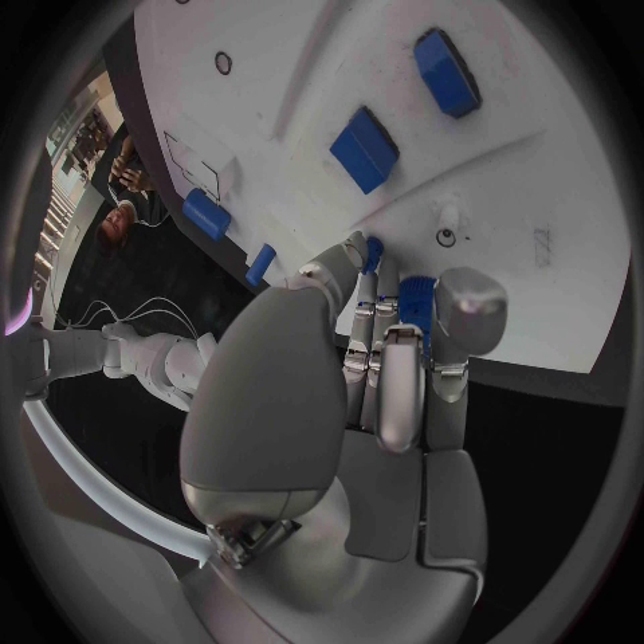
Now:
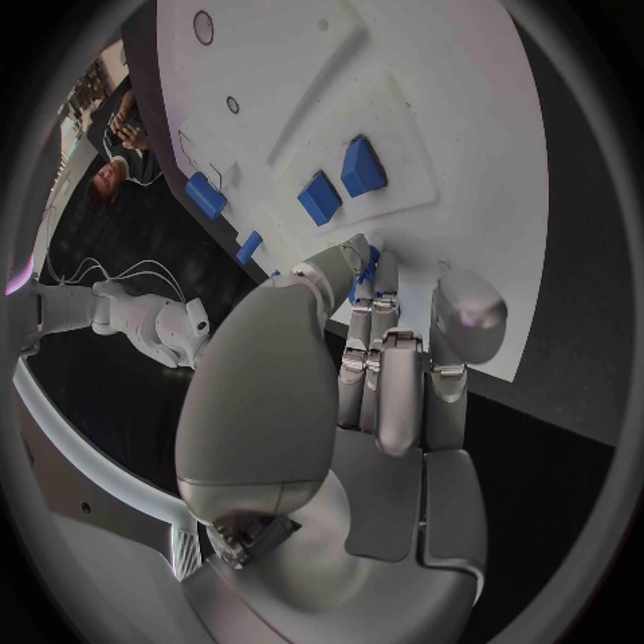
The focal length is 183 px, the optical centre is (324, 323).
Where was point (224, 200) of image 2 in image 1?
[228, 216]
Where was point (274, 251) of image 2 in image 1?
[290, 264]
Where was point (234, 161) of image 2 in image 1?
[232, 156]
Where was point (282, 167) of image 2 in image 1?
[295, 136]
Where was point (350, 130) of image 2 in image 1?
[408, 29]
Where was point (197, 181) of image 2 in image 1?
[195, 198]
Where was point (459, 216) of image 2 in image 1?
[561, 157]
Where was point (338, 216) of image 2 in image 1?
[388, 183]
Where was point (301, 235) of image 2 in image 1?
[326, 235]
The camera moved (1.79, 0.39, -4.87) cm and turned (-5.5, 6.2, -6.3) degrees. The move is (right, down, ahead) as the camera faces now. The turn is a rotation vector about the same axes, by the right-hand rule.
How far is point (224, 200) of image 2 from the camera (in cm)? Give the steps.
Match in image 1: (228, 216)
Lens distortion: too large to triangulate
Depth by eye: about 22.2 cm
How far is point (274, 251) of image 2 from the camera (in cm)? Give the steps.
Match in image 1: (290, 264)
Lens distortion: too large to triangulate
Depth by eye: about 24.2 cm
